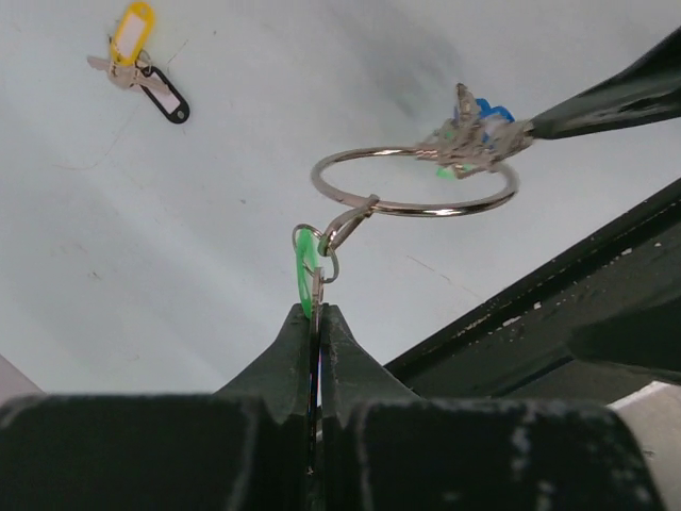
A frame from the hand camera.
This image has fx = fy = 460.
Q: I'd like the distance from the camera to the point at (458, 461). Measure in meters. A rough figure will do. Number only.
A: 0.03
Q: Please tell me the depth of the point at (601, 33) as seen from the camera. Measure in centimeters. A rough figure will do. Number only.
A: 31
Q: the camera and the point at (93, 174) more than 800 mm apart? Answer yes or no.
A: No.
